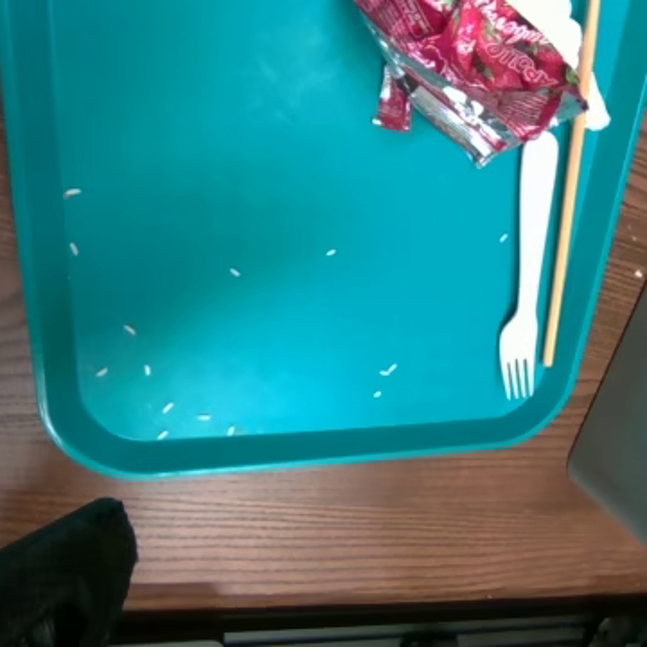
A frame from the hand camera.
1. Left or right: which way must the jaws travel to line up with the fork?
right
2. Left or right: which way must the jaws travel to line up with the teal tray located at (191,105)?
left
3. Vertical offset of the teal tray w.r.t. gripper axis, tool frame.
4.6 cm up
4. fingertips to the teal tray, forward component along the approach axis only?
about 20.3 cm
5. How far is the fork beyond where the jaws currently end, along the gripper axis?
about 24.8 cm
